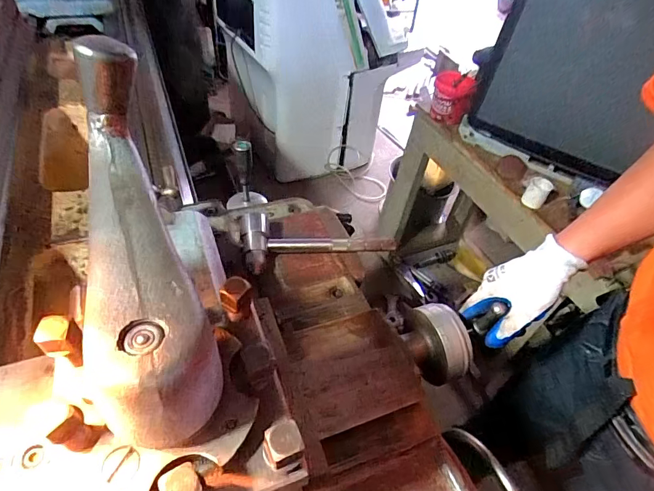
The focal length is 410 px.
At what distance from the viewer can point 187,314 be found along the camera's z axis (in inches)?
8.18

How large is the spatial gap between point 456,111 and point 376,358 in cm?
103.0

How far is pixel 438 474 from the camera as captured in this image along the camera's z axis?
0.421m

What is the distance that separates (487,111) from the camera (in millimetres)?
1194

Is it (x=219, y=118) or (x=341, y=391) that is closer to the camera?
(x=341, y=391)

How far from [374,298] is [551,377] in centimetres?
99.1

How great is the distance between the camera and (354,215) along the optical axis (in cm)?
213.5

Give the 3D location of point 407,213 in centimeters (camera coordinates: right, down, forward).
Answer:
(32.5, -13.1, 166.6)

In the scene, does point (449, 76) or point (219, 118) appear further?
point (219, 118)

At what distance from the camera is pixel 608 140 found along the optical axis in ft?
4.529

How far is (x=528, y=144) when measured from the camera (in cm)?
131.6

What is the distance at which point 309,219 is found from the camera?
0.657m

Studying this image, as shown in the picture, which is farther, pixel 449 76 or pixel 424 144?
pixel 424 144

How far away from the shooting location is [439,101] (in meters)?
1.282

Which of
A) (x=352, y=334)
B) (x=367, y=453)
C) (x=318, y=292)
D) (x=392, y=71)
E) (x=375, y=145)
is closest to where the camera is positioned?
(x=367, y=453)

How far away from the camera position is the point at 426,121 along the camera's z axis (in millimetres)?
1359

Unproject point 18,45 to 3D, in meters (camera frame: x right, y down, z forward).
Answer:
(-0.913, -0.589, 1.213)

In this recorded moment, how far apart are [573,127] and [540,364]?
38.07 inches

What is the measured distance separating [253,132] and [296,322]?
173.0 cm

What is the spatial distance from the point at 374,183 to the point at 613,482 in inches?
73.12

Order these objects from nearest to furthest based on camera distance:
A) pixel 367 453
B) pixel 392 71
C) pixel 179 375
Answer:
pixel 179 375
pixel 367 453
pixel 392 71

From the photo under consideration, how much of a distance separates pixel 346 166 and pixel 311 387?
1.808m

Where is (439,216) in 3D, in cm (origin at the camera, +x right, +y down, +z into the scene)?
(54.3, -13.9, 198.8)
